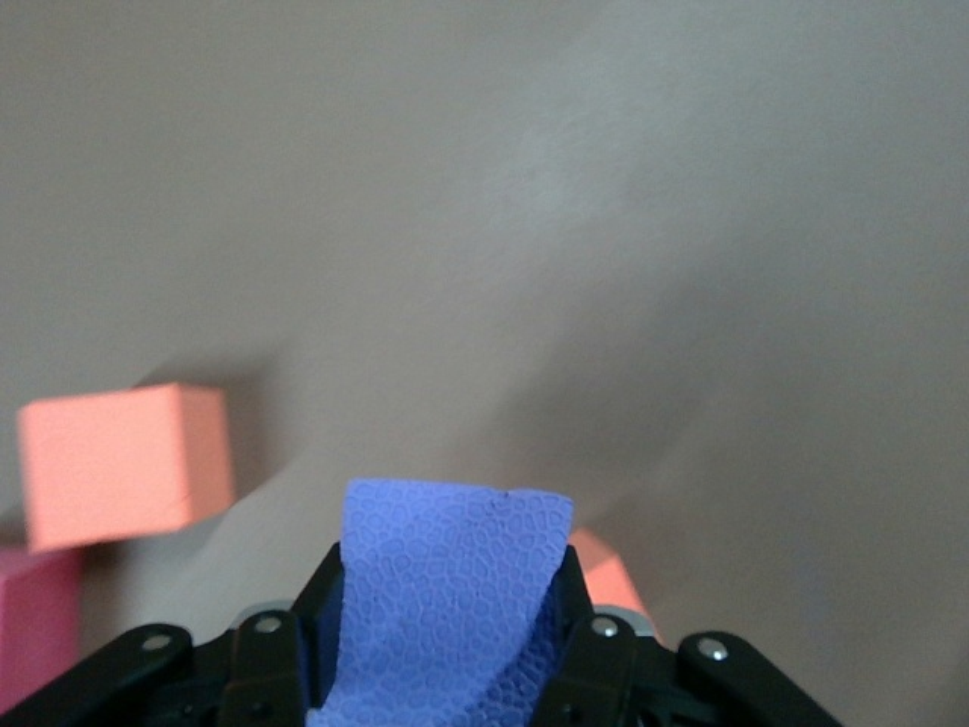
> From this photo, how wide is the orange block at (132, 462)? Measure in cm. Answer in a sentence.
The physical width of the orange block at (132, 462) comes out to 5.9 cm.
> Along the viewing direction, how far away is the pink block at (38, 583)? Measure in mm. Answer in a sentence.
The pink block at (38, 583) appears at a camera distance of 261 mm.
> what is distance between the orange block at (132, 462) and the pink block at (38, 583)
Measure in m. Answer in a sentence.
The orange block at (132, 462) and the pink block at (38, 583) are 0.083 m apart.
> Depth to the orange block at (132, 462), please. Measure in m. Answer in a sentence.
The z-distance from the camera to the orange block at (132, 462) is 0.240 m.
